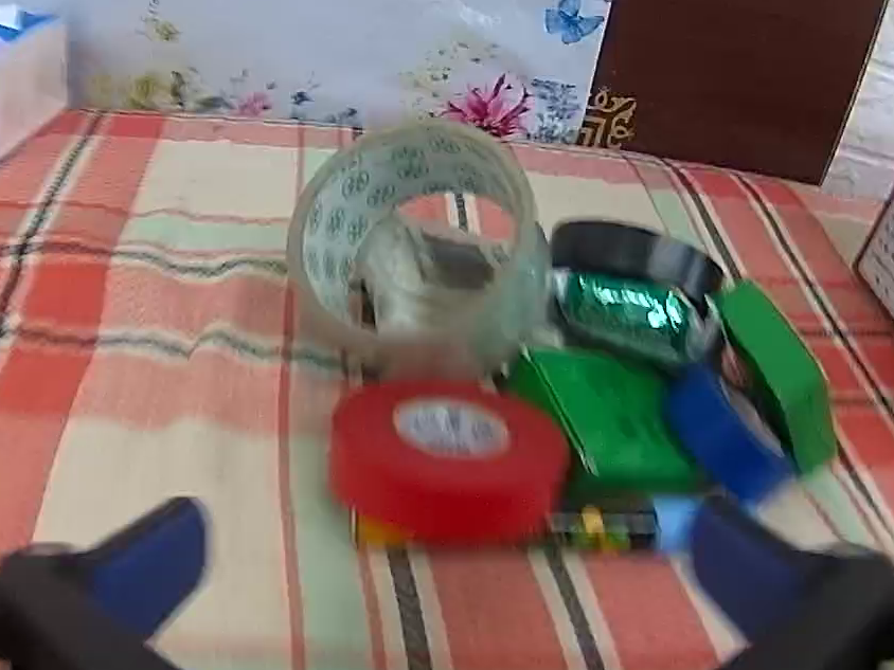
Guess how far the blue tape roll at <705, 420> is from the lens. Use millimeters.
264 mm
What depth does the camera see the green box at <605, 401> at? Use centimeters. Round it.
27 cm
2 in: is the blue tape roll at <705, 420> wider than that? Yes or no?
no
